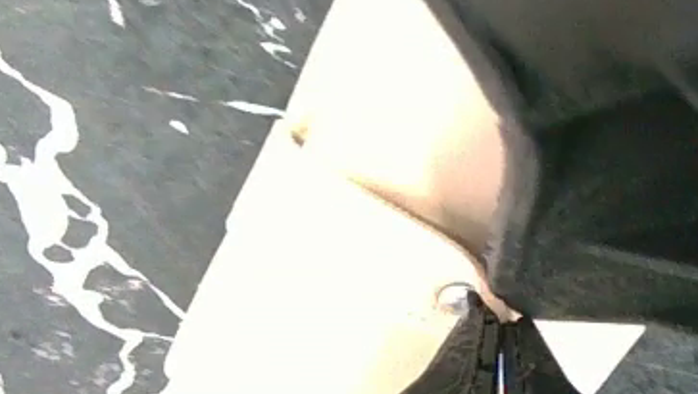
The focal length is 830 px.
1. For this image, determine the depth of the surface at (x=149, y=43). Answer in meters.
Looks like 0.153 m.
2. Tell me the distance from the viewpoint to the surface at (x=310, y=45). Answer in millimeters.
I'd estimate 150 mm.
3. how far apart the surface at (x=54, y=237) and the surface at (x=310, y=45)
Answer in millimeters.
About 63 mm.
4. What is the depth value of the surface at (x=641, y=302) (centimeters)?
That's 10.9 cm.
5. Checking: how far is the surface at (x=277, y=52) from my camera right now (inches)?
The surface at (x=277, y=52) sits about 6.0 in away.
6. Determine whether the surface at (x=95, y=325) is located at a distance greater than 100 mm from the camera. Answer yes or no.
yes
